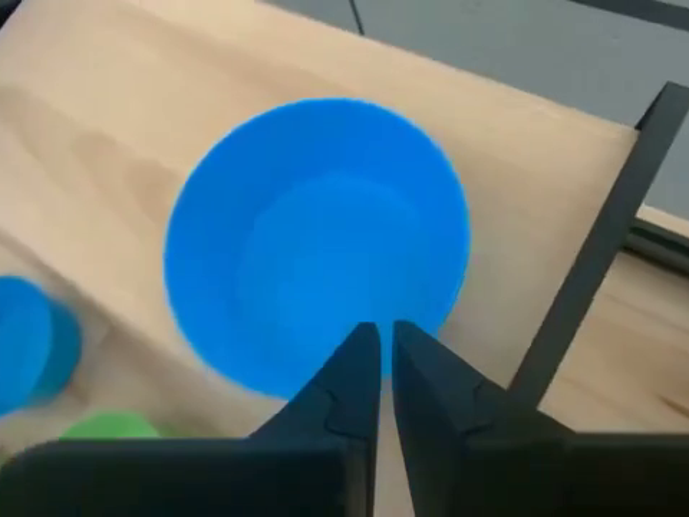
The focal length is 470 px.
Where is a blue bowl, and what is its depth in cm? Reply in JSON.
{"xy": [319, 230], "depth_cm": 21.3}
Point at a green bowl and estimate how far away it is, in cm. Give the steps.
Position in the image: (114, 424)
Edges: (72, 425), (152, 425)
Apparent size = 152 - 72 = 80 px
True size: about 6.1 cm
Depth = focal length * true size / apparent size = 470 * 6.1 / 80 = 35.8 cm
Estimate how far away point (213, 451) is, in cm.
3.5
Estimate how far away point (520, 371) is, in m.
0.161
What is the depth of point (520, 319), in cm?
18.9
